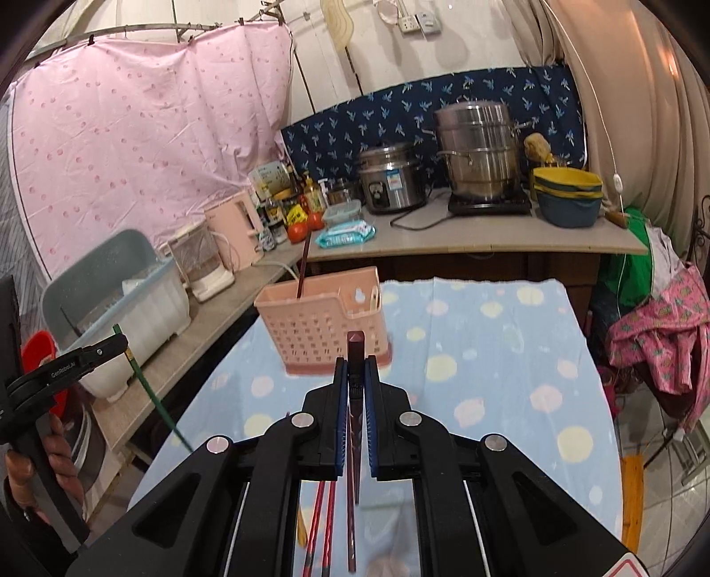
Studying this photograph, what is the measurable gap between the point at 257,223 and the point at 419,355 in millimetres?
676

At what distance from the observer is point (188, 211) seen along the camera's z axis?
85.8 cm

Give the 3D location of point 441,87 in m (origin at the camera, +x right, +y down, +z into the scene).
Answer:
(0.350, -0.873, 0.852)

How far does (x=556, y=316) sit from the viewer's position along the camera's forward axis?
0.404 m

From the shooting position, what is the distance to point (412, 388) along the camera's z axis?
0.380m

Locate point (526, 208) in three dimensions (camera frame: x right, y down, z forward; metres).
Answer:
(0.529, -0.282, 0.710)

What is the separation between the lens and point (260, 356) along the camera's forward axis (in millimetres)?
520

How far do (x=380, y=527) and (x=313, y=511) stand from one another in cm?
8.4

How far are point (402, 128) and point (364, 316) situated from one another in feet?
3.374

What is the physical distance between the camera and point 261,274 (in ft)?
2.591

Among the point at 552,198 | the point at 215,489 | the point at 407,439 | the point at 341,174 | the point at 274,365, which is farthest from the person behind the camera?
the point at 341,174

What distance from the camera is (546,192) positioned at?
588 mm

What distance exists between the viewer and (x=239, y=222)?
827 millimetres

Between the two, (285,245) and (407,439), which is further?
(285,245)

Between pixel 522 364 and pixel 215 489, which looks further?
pixel 522 364

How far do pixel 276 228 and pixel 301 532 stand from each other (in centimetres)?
105.0

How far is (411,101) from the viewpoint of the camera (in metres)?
0.939

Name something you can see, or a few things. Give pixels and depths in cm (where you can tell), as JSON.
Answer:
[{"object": "dark red chopstick", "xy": [356, 350]}, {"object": "blue spotted cloth", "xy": [488, 355], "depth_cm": 38.8}]
